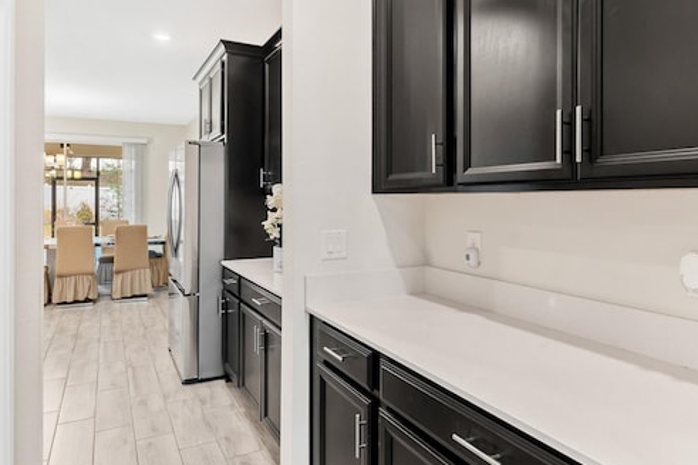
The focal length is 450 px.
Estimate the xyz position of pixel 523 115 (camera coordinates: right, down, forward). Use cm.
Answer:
(47, -32, 124)

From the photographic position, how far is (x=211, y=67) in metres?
3.72

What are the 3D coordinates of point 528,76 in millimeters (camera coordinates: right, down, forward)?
(480, -424, 1218)

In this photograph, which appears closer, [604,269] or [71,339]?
[604,269]

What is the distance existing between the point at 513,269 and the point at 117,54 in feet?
13.5

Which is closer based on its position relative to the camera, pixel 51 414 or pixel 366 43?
pixel 366 43

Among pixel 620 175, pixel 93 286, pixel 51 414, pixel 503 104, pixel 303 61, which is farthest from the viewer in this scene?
pixel 93 286

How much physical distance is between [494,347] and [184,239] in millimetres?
2582

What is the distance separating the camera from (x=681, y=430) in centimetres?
90

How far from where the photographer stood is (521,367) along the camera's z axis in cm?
120

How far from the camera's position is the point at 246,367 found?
2.88 metres

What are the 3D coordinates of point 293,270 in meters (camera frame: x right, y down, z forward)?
(-0.23, 0.15, 1.83)

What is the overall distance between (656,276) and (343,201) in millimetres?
1086

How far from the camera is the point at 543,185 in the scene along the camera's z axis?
121cm

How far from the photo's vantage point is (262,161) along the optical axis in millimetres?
3421

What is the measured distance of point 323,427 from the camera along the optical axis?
1.78 m

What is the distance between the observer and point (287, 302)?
1.89 m

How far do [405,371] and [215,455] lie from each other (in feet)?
5.27

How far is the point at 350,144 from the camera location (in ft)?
6.21

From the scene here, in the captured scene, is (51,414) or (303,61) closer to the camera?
(303,61)

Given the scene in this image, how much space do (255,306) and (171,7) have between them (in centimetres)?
221

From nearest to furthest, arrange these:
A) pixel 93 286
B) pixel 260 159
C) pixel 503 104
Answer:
pixel 503 104 < pixel 260 159 < pixel 93 286

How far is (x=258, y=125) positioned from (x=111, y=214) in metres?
5.97
